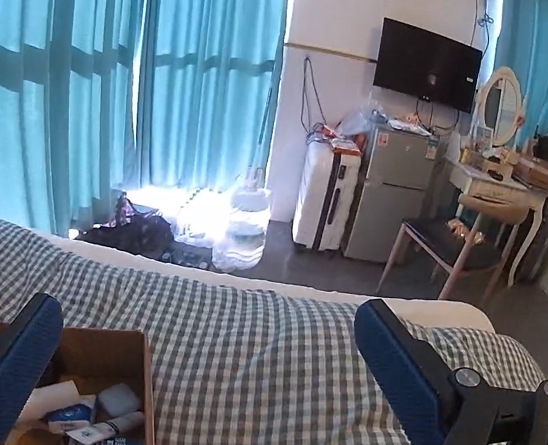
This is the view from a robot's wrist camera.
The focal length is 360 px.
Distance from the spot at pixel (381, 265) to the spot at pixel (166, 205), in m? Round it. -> 1.39 m.
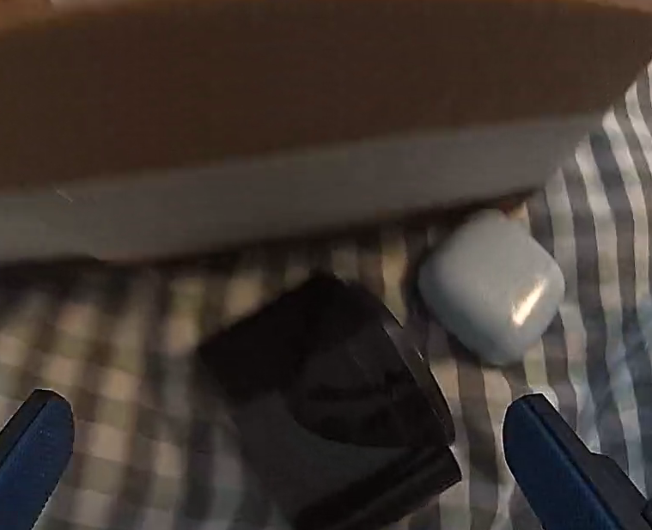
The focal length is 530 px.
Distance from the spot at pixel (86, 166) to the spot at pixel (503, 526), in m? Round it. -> 0.15 m.
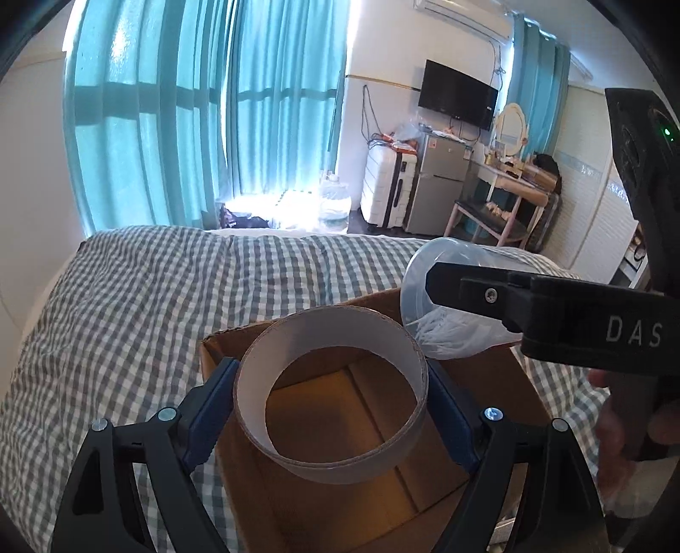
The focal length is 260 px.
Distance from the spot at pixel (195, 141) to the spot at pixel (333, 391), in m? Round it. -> 1.55 m.
